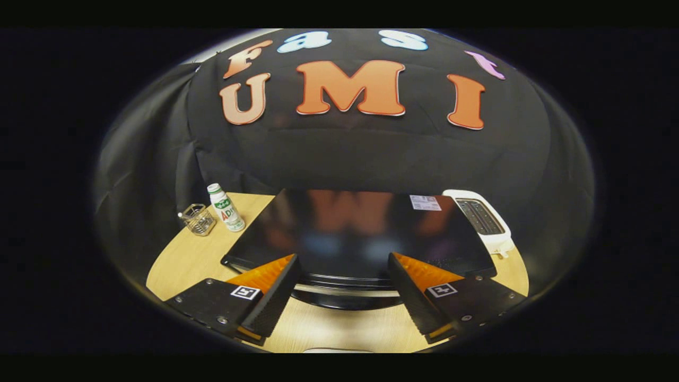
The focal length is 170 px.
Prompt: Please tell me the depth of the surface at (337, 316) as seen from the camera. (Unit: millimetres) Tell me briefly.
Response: Along the camera's viewing axis, the surface at (337, 316) is 262 millimetres out.

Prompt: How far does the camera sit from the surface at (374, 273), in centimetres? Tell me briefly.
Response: The distance between the lens and the surface at (374, 273) is 17 centimetres.

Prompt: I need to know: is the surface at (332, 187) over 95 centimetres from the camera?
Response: no

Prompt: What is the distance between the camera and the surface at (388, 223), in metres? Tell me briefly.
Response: Seen from the camera, the surface at (388, 223) lies at a depth of 0.26 metres.

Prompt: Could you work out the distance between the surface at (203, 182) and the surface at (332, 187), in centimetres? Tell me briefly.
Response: A string stretched from the surface at (203, 182) to the surface at (332, 187) would measure 84 centimetres.

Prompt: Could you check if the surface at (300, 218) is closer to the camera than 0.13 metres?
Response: no

